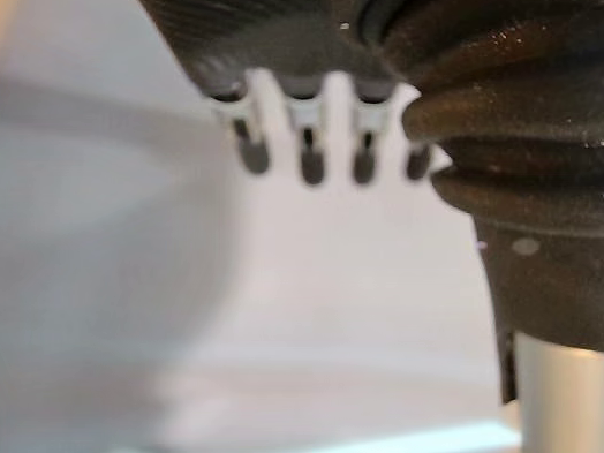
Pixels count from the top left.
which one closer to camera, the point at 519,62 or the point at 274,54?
the point at 519,62
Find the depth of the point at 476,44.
0.089m
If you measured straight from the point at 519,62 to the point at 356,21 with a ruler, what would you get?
0.042m
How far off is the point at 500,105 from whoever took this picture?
0.074m
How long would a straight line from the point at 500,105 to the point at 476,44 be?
0.025m
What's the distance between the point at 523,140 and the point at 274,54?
0.095m
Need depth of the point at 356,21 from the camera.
0.093m
